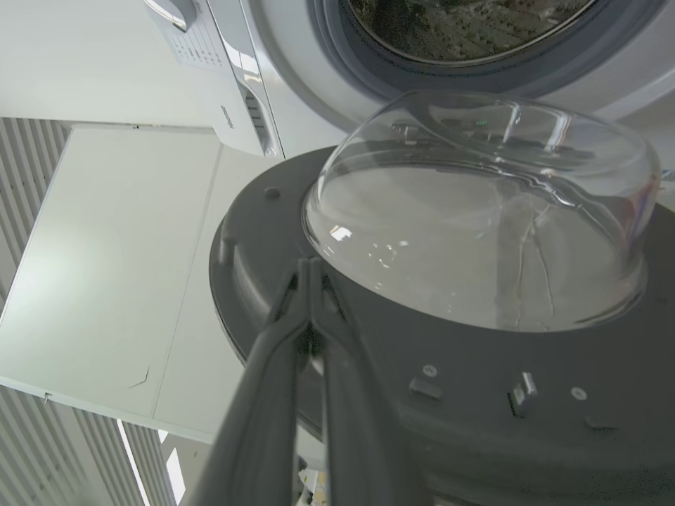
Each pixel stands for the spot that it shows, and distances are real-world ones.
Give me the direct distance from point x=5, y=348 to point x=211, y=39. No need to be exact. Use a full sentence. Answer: The segment joining point x=5, y=348 and point x=211, y=39 has a length of 1.6 metres.
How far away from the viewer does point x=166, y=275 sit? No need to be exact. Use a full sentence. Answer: Point x=166, y=275 appears at a camera distance of 1.3 metres.
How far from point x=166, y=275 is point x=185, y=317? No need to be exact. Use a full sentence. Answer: Point x=185, y=317 and point x=166, y=275 sit about 0.2 metres from each other.
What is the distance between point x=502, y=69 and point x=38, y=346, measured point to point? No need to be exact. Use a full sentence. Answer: A string stretched from point x=502, y=69 to point x=38, y=346 would measure 1.7 metres.
